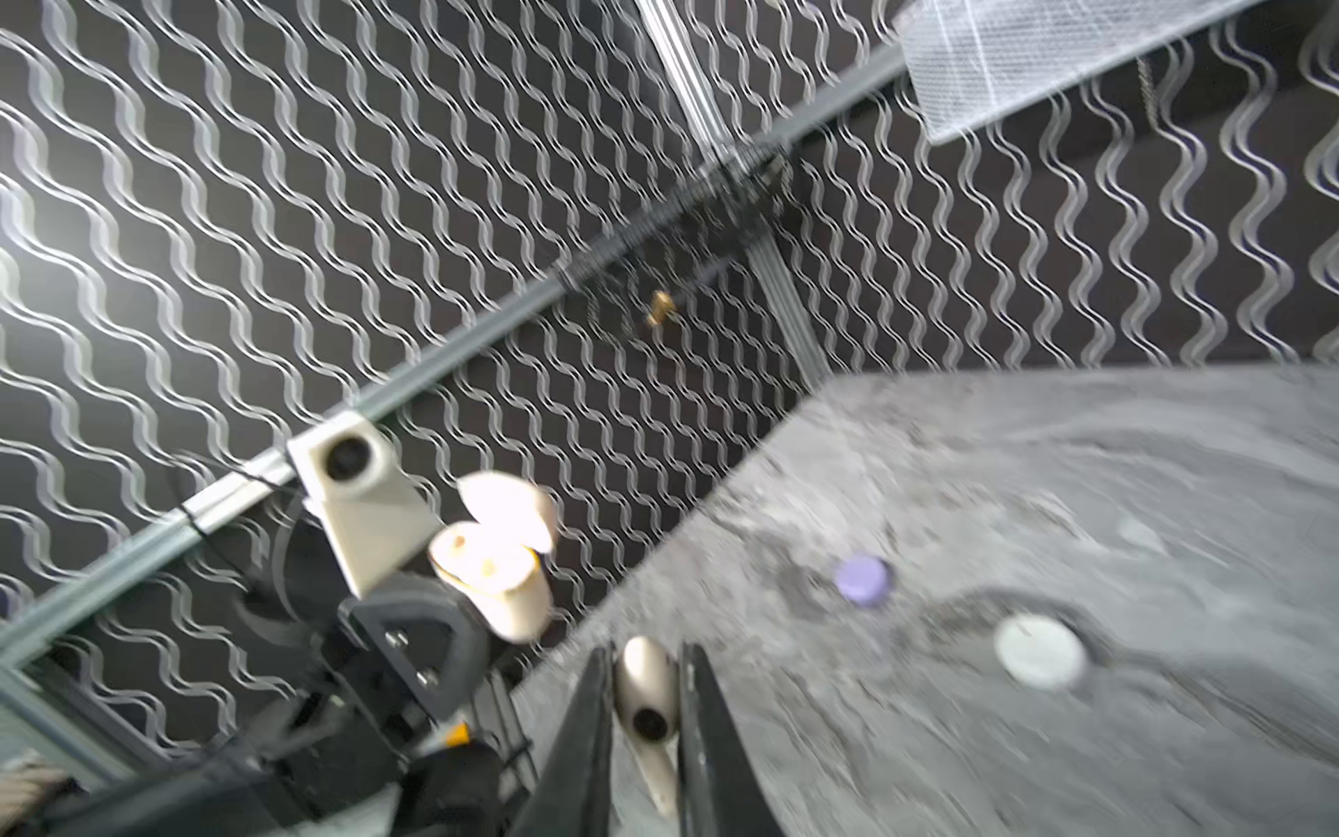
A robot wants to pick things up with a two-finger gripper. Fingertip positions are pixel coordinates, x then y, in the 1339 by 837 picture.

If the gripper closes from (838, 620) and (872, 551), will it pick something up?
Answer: Yes

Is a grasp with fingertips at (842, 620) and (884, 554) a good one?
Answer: Yes

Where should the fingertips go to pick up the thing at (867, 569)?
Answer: [[831, 599], [900, 573]]

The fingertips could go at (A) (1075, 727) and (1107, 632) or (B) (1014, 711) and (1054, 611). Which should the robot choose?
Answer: B

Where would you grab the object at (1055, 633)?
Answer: [[988, 662], [1106, 659]]

